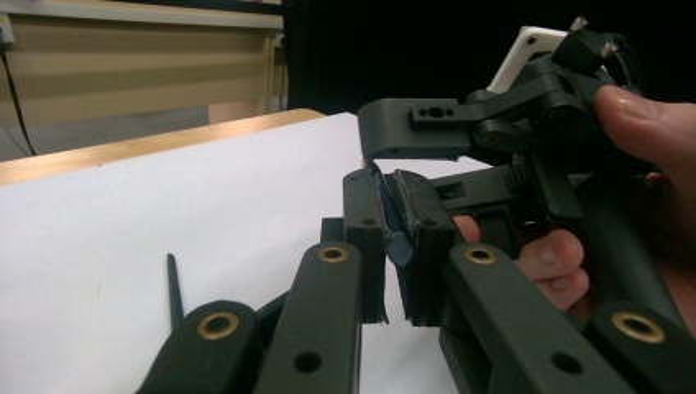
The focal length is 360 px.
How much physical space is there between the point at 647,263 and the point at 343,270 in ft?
0.468

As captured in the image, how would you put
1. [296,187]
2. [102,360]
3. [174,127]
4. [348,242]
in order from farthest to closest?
[174,127], [296,187], [102,360], [348,242]

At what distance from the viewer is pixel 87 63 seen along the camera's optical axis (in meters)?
1.276

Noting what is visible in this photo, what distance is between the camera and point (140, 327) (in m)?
0.207

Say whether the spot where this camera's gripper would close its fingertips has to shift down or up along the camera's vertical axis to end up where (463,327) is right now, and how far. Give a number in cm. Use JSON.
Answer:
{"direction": "down", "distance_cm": 2.6}

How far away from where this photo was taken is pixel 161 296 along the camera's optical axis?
0.229 meters

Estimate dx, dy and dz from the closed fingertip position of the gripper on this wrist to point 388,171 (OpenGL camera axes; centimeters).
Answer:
(4.1, 3.4, -33.4)

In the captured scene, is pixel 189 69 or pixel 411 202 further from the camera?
pixel 189 69

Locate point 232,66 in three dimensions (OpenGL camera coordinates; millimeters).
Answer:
(-550, 622, -1690)

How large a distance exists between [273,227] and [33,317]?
0.164 metres

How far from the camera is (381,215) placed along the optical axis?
0.089 m

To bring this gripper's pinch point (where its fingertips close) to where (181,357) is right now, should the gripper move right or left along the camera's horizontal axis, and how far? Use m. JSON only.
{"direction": "left", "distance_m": 0.035}

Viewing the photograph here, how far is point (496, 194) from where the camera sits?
181 mm

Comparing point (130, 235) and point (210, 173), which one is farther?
point (210, 173)

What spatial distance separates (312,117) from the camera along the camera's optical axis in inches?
25.24

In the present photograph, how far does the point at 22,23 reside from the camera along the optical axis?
1.117m

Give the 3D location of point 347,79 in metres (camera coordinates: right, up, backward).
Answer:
(-0.002, 0.449, -1.361)

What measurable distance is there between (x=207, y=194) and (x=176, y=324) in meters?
0.160

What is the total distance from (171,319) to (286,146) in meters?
0.293

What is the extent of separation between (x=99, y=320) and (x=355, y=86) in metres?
1.250

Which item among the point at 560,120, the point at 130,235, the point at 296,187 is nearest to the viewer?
the point at 560,120

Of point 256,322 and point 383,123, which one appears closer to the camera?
point 256,322

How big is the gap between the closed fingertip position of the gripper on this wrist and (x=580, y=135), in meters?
0.087

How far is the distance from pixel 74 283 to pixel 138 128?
213.2 cm

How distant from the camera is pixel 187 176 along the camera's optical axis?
367 millimetres

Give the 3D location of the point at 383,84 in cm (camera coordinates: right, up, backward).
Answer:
(12.5, 39.8, -125.9)

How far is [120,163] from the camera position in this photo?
0.371m
